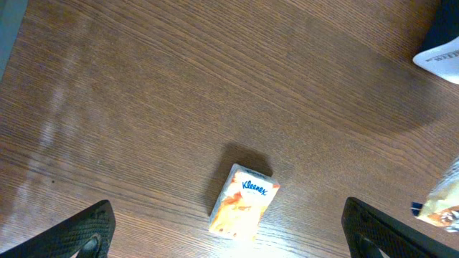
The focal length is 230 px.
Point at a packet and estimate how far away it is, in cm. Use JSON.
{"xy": [251, 188], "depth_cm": 23.7}
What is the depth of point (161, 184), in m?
0.255
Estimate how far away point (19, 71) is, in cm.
22.0
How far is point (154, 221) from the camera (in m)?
0.260
